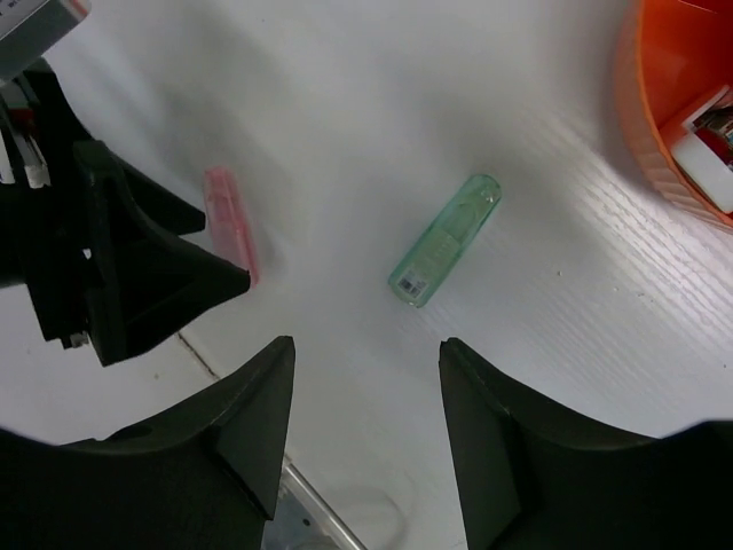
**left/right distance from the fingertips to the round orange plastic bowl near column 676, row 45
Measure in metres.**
0.139 metres right.

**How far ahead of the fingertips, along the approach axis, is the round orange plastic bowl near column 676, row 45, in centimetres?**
12.8 centimetres.

